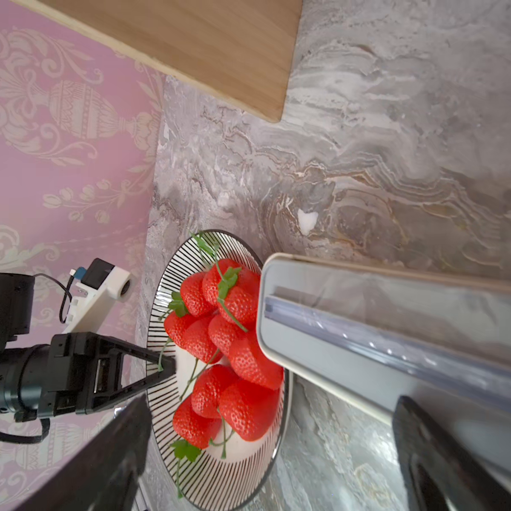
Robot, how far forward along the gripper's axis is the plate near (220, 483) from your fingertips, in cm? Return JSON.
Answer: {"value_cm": 5.8}
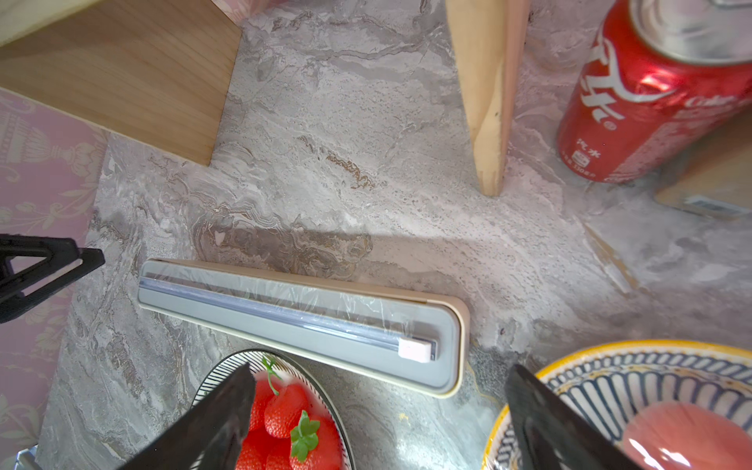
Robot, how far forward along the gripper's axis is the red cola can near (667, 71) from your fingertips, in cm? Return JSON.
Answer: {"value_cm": 5.1}
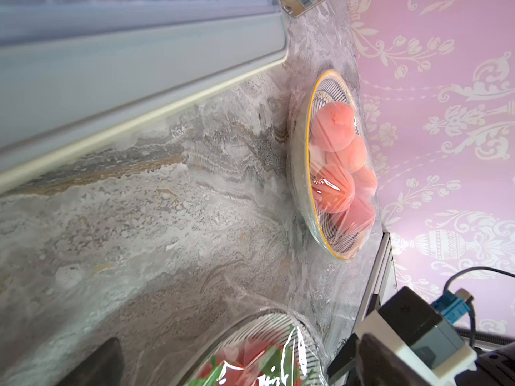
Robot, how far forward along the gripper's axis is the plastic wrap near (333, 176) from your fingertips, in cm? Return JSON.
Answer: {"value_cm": 16.6}
